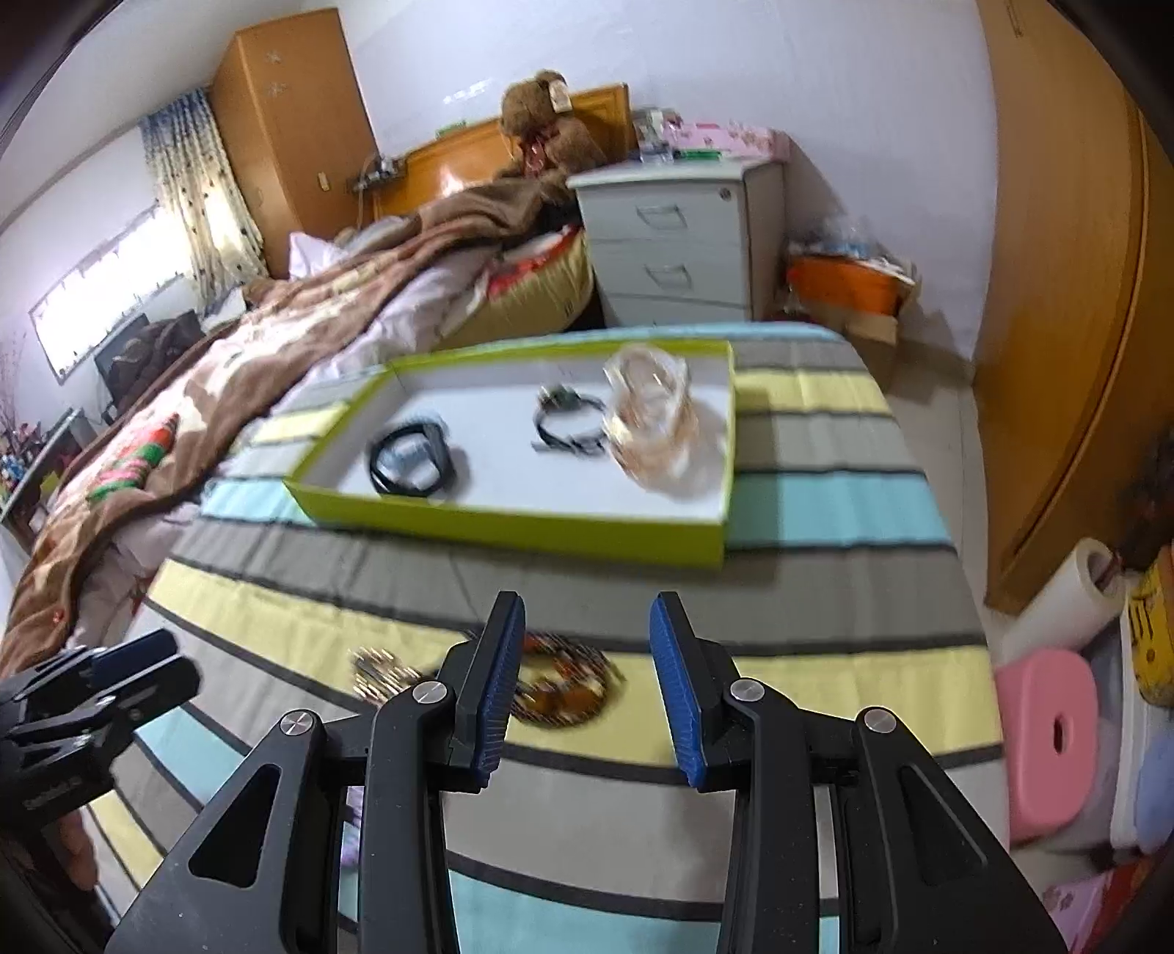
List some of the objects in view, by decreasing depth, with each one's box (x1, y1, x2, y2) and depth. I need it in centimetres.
1. clear plastic bag: [790, 214, 883, 261], 90.7 cm
2. brown teddy bear: [497, 70, 607, 201], 89.1 cm
3. orange bag: [787, 256, 900, 316], 87.6 cm
4. gray drawer cabinet: [569, 160, 784, 325], 81.9 cm
5. black cord bracelet: [533, 385, 606, 456], 29.2 cm
6. black cord bracelet: [368, 420, 455, 498], 26.2 cm
7. brown beaded bracelet: [511, 633, 619, 727], 16.1 cm

